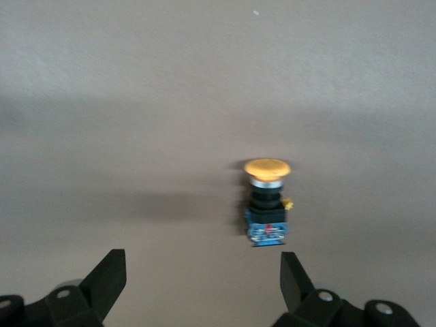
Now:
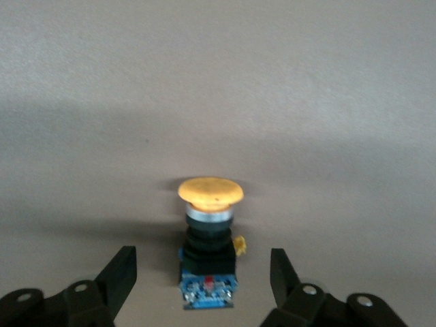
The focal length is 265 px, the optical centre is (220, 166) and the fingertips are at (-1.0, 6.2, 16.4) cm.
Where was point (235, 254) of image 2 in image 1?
[284, 209]
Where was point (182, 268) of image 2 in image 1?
[249, 220]
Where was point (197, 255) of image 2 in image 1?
[259, 211]
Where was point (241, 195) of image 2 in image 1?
[288, 170]
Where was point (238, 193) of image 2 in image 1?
[285, 168]
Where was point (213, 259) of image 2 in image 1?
[270, 213]
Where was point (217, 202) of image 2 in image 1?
[273, 175]
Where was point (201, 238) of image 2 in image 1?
[261, 199]
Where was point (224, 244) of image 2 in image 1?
[277, 202]
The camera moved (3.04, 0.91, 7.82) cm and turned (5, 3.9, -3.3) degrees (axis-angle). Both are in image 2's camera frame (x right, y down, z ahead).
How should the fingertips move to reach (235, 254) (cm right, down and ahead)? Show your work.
Match in image 1: (284, 209)
Lens distortion: small
Corrected for the turn = (284, 209) rotated by (-5, -3.9, 3.3) degrees = (263, 236)
Parallax in x = 263 - 235 = 28 px
Pixels from centre = 263 - 220 = 43 px
Depth = (focal length * move right - pixels from centre * move ahead) / parallax = (265 * 3.04 - 43 * 7.82) / 28 = (805.6 - 336.26) / 28 = 469.34 / 28 = 16.8 cm
Right of the camera = (x - centre x) * depth / focal length = (235 - 220) * 16.8 / 265 = 1.0 cm
Down from the camera = (y - centre y) * depth / focal length = (254 - 166) * 16.8 / 265 = 5.6 cm
Offset = (right, down, depth) - fingertips = (1.0, 5.6, 16.8) - (-1.0, 6.2, 16.4) = (2.0, -0.6, 0.4) cm
Would closing now pinch that exact spot? maybe
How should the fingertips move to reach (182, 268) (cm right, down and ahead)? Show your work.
Match in image 1: (249, 220)
Lens distortion: small
Corrected for the turn = (249, 220) rotated by (-5, -3.9, 3.3) degrees = (227, 245)
Parallax in x = 227 - 182 = 45 px
Pixels from centre = 227 - 220 = 7 px
Depth = (focal length * move right - pixels from centre * move ahead) / parallax = (265 * 3.04 - 7 * 7.82) / 45 = (805.6 - 54.74) / 45 = 750.86 / 45 = 16.7 cm
Right of the camera = (x - centre x) * depth / focal length = (182 - 220) * 16.7 / 265 = -2.4 cm
Down from the camera = (y - centre y) * depth / focal length = (268 - 166) * 16.7 / 265 = 6.4 cm
Offset = (right, down, depth) - fingertips = (-2.4, 6.4, 16.7) - (-1.0, 6.2, 16.4) = (-1.4, 0.2, 0.3) cm
Would closing now pinch that exact spot? yes
